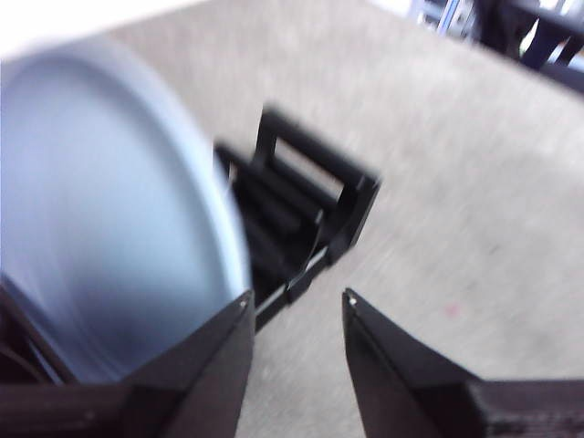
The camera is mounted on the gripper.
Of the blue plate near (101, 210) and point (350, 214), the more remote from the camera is point (350, 214).
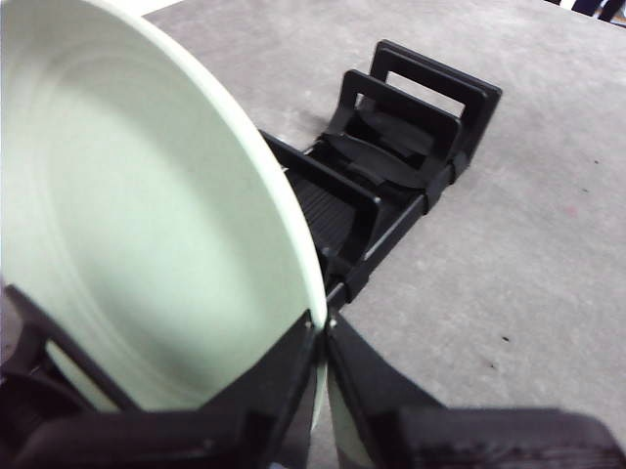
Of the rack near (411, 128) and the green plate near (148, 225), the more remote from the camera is the rack.
